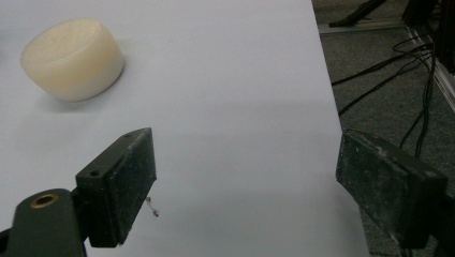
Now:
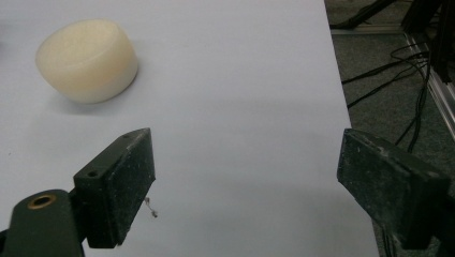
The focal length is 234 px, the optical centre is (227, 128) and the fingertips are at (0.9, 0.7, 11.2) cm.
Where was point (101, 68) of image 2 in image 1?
[83, 64]
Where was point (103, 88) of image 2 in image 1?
[87, 84]
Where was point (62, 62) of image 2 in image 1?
[44, 59]
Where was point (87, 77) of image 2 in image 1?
[69, 73]
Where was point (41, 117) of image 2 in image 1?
[30, 116]
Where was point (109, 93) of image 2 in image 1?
[95, 90]
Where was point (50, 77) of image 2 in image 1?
[34, 75]
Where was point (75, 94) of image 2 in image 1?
[60, 92]
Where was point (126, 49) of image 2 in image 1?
[108, 45]
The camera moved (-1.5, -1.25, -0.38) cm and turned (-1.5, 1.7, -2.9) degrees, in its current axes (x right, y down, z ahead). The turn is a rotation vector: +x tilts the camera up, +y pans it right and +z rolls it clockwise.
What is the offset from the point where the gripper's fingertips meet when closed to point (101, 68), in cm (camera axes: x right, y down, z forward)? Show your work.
In image 1: (83, 64)
Lens distortion: small
Corrected for the turn = (83, 64) rotated by (1.5, -1.7, 2.9) degrees = (76, 48)
Disparity in x = 76 - 101 = -25 px
Pixels from centre = 76 - 227 = -151 px
Depth = (focal length * move right - pixels from centre * move ahead) / disparity = (234 * (-1.5) - (-151) * (-0.38)) / (-25) = (-351 - 57.38) / (-25) = -408.38 / (-25) = 16.3 cm
Right of the camera = (x - centre x) * depth / focal length = (101 - 227) * 16.3 / 234 = -8.8 cm
Down from the camera = (y - centre y) * depth / focal length = (68 - 128) * 16.3 / 234 = -4.2 cm
Offset = (right, down, depth) - fingertips = (-8.8, -4.2, 16.3) - (0.9, 0.7, 11.2) = (-9.7, -4.9, 5.1) cm
Would closing now pinch that exact spot? no
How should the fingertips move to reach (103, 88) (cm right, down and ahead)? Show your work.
In image 1: (87, 84)
Lens distortion: small
Corrected for the turn = (87, 84) rotated by (1.5, -1.7, 2.9) degrees = (79, 69)
Disparity in x = 79 - 103 = -24 px
Pixels from centre = 79 - 227 = -148 px
Depth = (focal length * move right - pixels from centre * move ahead) / disparity = (234 * (-1.5) - (-148) * (-0.38)) / (-24) = (-351 - 56.24) / (-24) = -407.24 / (-24) = 17.0 cm
Right of the camera = (x - centre x) * depth / focal length = (103 - 227) * 17.0 / 234 = -9.0 cm
Down from the camera = (y - centre y) * depth / focal length = (88 - 128) * 17.0 / 234 = -2.9 cm
Offset = (right, down, depth) - fingertips = (-9.0, -2.9, 17.0) - (0.9, 0.7, 11.2) = (-9.9, -3.6, 5.8) cm
Would closing now pinch that exact spot? no
